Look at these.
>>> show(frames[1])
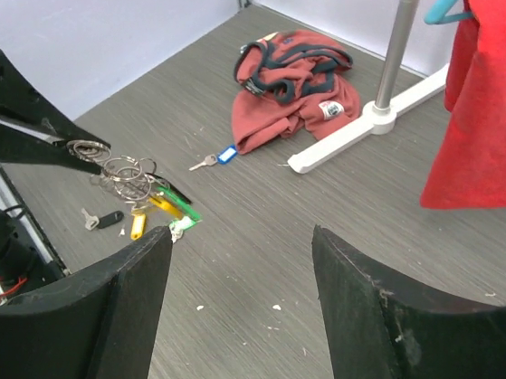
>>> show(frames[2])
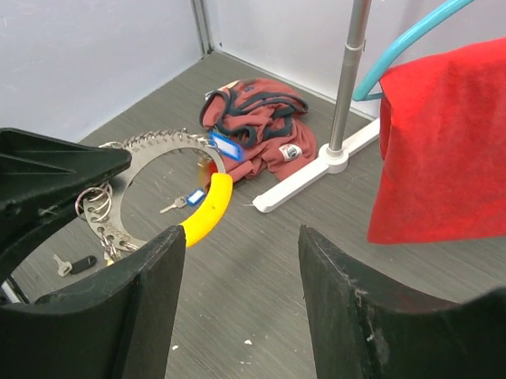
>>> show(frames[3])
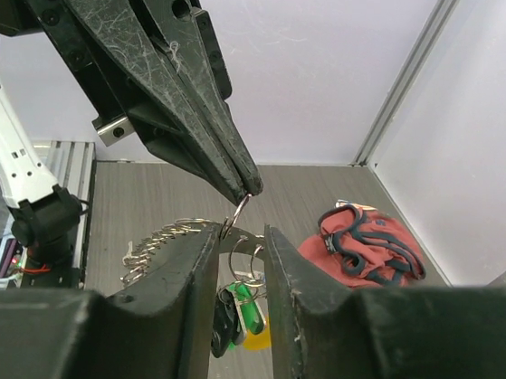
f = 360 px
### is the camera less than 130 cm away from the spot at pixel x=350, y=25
Yep.

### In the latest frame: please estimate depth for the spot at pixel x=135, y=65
From where the picture was taken, the spot at pixel x=135, y=65 is about 13.9 cm away.

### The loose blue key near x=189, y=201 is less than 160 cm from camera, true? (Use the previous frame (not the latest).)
Yep.

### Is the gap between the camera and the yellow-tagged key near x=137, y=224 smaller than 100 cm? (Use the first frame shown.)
Yep.

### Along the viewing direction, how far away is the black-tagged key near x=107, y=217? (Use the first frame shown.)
Looking through the camera, the black-tagged key near x=107, y=217 is about 59.0 cm away.

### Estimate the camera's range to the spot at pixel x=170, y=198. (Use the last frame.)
The camera sees the spot at pixel x=170, y=198 at a depth of 74.8 cm.

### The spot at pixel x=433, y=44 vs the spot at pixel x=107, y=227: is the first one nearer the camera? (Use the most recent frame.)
Nope.

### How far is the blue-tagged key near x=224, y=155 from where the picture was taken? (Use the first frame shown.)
The distance from the camera to the blue-tagged key near x=224, y=155 is 63.1 cm.

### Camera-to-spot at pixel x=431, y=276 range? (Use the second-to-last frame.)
The distance from the camera to the spot at pixel x=431, y=276 is 54.6 cm.

